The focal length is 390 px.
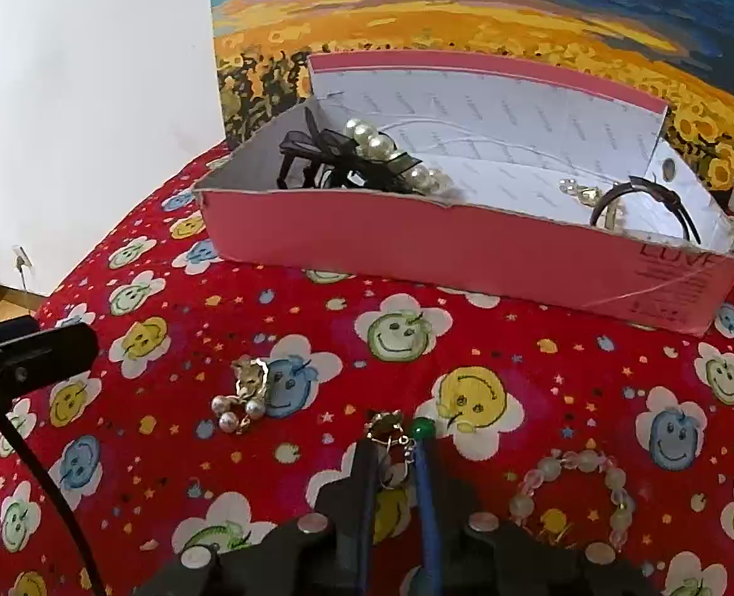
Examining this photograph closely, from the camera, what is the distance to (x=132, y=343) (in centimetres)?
17.3

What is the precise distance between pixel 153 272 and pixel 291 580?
212mm

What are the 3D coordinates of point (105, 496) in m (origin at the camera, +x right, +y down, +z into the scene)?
(-0.108, 0.075, 0.113)

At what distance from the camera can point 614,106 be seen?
208mm

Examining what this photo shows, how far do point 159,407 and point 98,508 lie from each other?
0.175 feet

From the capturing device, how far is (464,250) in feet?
0.513

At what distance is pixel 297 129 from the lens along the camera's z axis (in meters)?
0.274

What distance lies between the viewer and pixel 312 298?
18.0cm

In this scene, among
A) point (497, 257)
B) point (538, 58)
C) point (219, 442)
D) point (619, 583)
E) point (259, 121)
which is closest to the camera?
point (619, 583)

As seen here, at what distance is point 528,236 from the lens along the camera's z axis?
0.457 ft

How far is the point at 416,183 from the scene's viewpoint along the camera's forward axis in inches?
7.73

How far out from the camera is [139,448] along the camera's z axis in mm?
130

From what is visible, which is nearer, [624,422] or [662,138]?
[624,422]

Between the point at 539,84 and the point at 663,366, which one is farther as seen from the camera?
the point at 539,84

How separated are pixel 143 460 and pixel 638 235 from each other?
21.6 centimetres

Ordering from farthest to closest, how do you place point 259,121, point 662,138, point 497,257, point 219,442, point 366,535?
point 259,121 > point 662,138 > point 497,257 > point 219,442 > point 366,535

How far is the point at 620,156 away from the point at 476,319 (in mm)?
204

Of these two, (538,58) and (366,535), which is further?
(538,58)

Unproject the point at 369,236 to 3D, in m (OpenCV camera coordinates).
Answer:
(0.001, -0.027, 0.167)

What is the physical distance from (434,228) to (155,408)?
0.141m

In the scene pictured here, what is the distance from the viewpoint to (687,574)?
6.8cm

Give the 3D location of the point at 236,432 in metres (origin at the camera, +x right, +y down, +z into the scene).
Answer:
(-0.051, 0.050, 0.133)

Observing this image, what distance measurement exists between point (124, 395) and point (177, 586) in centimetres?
12.8
